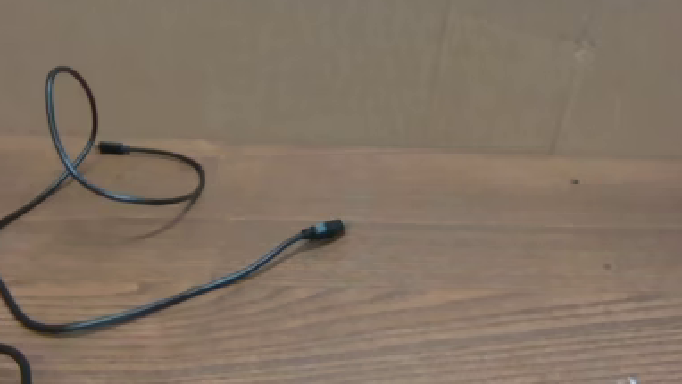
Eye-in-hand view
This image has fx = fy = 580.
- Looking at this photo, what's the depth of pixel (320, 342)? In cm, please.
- 35.3 cm
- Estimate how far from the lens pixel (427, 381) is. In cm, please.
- 33.2 cm
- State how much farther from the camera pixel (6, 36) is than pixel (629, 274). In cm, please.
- 10.2 cm
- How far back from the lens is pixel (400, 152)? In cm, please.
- 62.3 cm
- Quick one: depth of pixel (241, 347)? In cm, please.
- 34.2 cm
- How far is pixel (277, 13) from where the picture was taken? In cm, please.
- 56.8 cm
